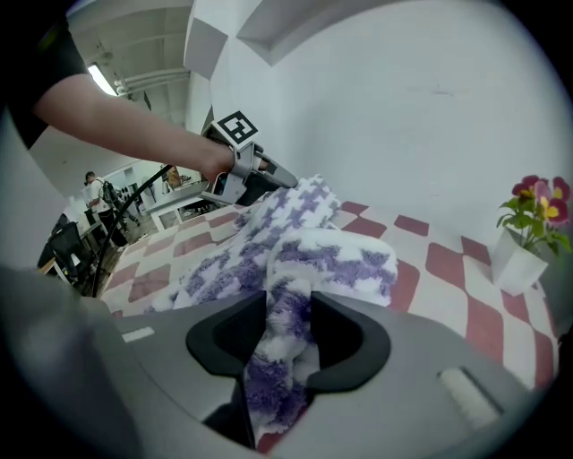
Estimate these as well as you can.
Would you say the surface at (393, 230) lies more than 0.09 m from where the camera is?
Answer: Yes
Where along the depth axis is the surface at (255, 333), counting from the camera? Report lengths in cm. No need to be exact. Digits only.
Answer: 9
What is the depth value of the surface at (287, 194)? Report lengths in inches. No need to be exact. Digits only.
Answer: 10
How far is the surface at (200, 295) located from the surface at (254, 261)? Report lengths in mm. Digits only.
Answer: 66
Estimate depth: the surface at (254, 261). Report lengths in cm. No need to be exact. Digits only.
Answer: 14
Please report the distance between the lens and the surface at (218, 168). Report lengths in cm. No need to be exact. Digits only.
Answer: 19
